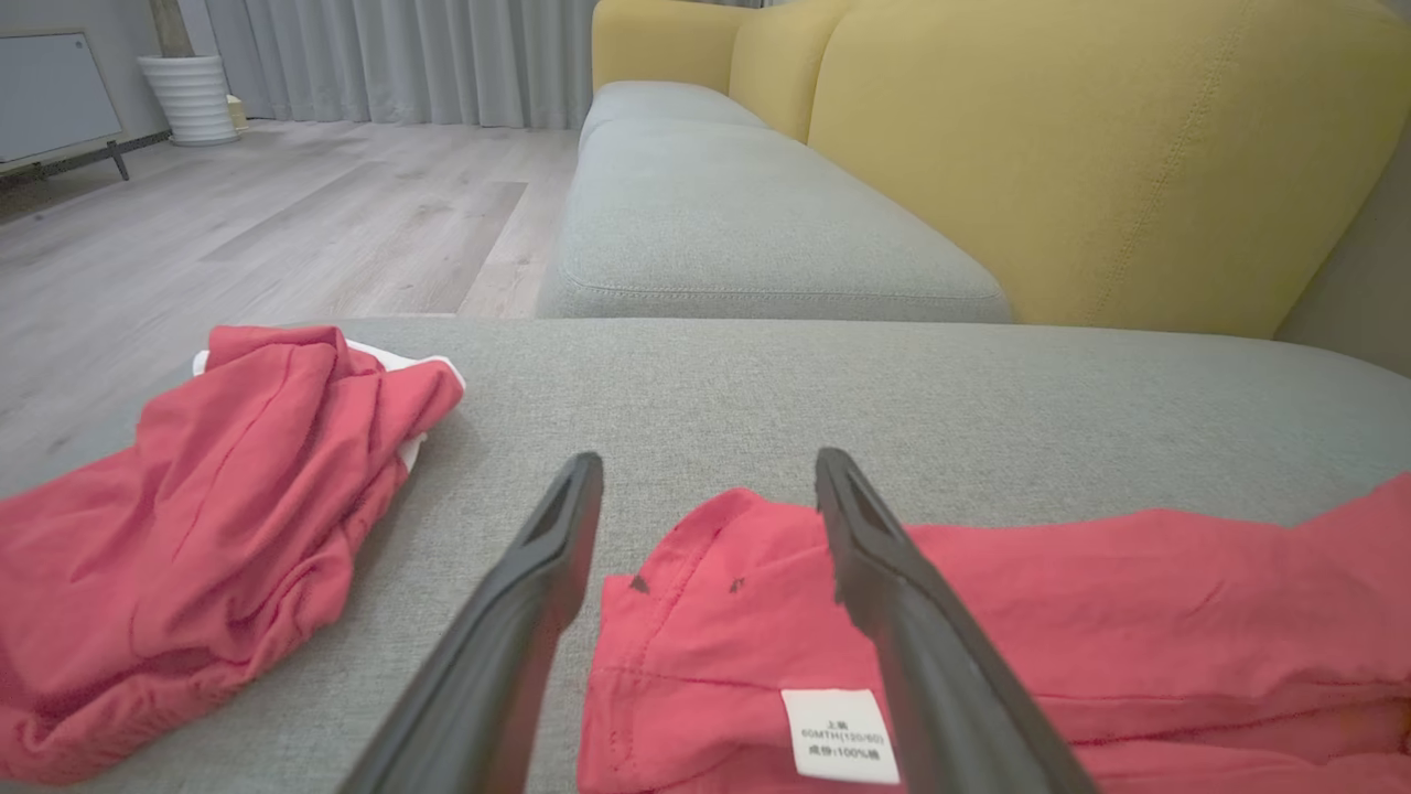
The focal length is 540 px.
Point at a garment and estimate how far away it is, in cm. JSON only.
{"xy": [1197, 632], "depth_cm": 17.4}
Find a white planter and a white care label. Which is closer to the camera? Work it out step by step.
White planter: pixel (183, 78), depth ≈ 227.9 cm
White care label: pixel (835, 715), depth ≈ 14.5 cm
Compare the depths: 14.5 < 227.9
Closer to the camera: white care label
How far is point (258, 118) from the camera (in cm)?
303.5
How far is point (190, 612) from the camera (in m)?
0.148
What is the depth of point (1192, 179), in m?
0.514
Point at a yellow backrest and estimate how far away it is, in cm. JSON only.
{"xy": [1139, 145], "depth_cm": 53.3}
